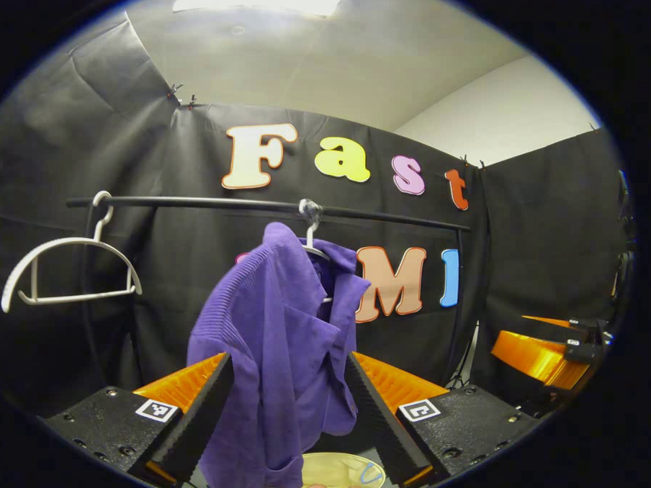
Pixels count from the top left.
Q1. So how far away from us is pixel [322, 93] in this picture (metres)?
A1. Approx. 1.612 metres.

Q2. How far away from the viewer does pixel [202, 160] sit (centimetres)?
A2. Approx. 68.5 centimetres.

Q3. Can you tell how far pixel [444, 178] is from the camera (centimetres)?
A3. Approx. 101.9 centimetres.

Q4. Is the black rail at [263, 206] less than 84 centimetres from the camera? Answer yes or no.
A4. Yes.

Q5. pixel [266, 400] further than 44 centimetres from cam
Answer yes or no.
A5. No.

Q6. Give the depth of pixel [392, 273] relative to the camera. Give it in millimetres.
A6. Approx. 791 millimetres.

